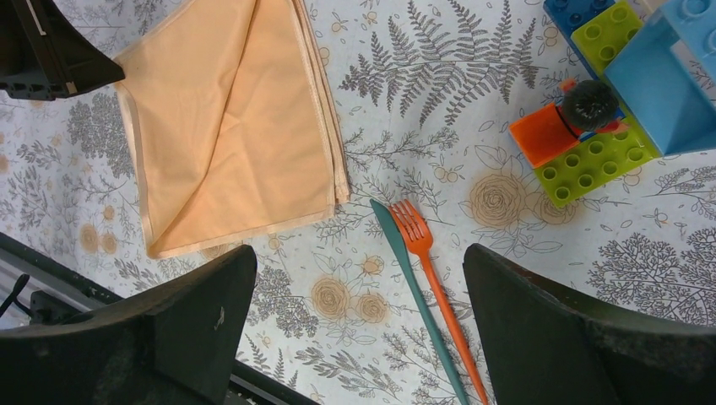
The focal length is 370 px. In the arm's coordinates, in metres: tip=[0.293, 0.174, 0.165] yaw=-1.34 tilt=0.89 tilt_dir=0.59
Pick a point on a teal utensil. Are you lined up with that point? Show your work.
Teal utensil: pixel (381, 211)
Going straight down, the gripper lands at: (440, 218)
Error right in the picture ≈ -0.050 m
Error up in the picture ≈ 0.005 m
Picture right, in the arm's axes = (cos(yaw), sin(yaw)) = (cos(-1.34), sin(-1.34)) = (0.229, -0.973)
Picture up, in the arm's axes = (-sin(yaw), cos(yaw)) = (0.973, 0.229)
Move = error right × picture right + error up × picture up = -0.050 × (0.229, -0.973) + 0.005 × (0.973, 0.229) = (-0.007, 0.050) m
New position = tip + move = (0.293, 0.174) + (-0.007, 0.050) = (0.286, 0.224) m
Distance to move = √((-0.007)² + 0.050²) = 0.050 m
Lined up (within 0.02 m)? 0.050 ≥ 0.02, so no
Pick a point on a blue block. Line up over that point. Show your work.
Blue block: pixel (662, 94)
Going straight down, the gripper lands at: (440, 218)
Error right in the picture ≈ 0.134 m
Error up in the picture ≈ 0.079 m
Picture right, in the arm's axes = (cos(yaw), sin(yaw)) = (cos(-1.34), sin(-1.34)) = (0.229, -0.973)
Picture up, in the arm's axes = (-sin(yaw), cos(yaw)) = (0.973, 0.229)
Move = error right × picture right + error up × picture up = 0.134 × (0.229, -0.973) + 0.079 × (0.973, 0.229) = (0.108, -0.112) m
New position = tip + move = (0.293, 0.174) + (0.108, -0.112) = (0.401, 0.062) m
Distance to move = √(0.108² + (-0.112)²) = 0.156 m
Lined up before moving (within 0.02 m)? 0.156 ≥ 0.02, so no
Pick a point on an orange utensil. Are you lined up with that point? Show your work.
Orange utensil: pixel (414, 228)
Going straight down, the gripper lands at: (440, 218)
Error right in the picture ≈ -0.021 m
Error up in the picture ≈ -0.008 m
Picture right, in the arm's axes = (cos(yaw), sin(yaw)) = (cos(-1.34), sin(-1.34)) = (0.229, -0.973)
Picture up, in the arm's axes = (-sin(yaw), cos(yaw)) = (0.973, 0.229)
Move = error right × picture right + error up × picture up = -0.021 × (0.229, -0.973) + (-0.008) × (0.973, 0.229) = (-0.013, 0.019) m
New position = tip + move = (0.293, 0.174) + (-0.013, 0.019) = (0.280, 0.193) m
Distance to move = √((-0.013)² + 0.019²) = 0.023 m
Lined up (within 0.02 m)? 0.023 ≥ 0.02, so no
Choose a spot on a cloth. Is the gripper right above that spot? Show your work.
Cloth: pixel (225, 96)
Going straight down, the gripper lands at: (440, 218)
Error right in the picture ≈ -0.217 m
Error up in the picture ≈ 0.118 m
Picture right, in the arm's axes = (cos(yaw), sin(yaw)) = (cos(-1.34), sin(-1.34)) = (0.229, -0.973)
Picture up, in the arm's axes = (-sin(yaw), cos(yaw)) = (0.973, 0.229)
Move = error right × picture right + error up × picture up = -0.217 × (0.229, -0.973) + 0.118 × (0.973, 0.229) = (0.065, 0.238) m
New position = tip + move = (0.293, 0.174) + (0.065, 0.238) = (0.358, 0.412) m
Distance to move = √(0.065² + 0.238²) = 0.247 m
Lined up (within 0.02 m)? 0.247 ≥ 0.02, so no
